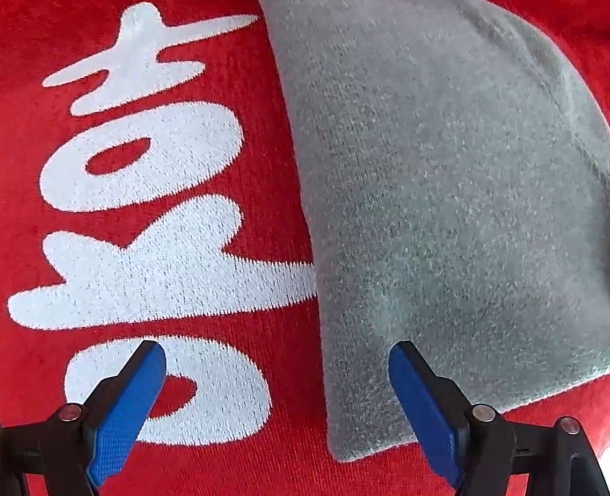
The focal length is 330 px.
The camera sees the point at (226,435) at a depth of 16.4cm.
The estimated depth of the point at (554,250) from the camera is 14.3cm.
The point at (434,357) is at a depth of 13.6cm.
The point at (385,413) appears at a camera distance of 12.6cm.
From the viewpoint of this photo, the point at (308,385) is 17.3cm away.
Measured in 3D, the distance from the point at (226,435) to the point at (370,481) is 9.2cm.
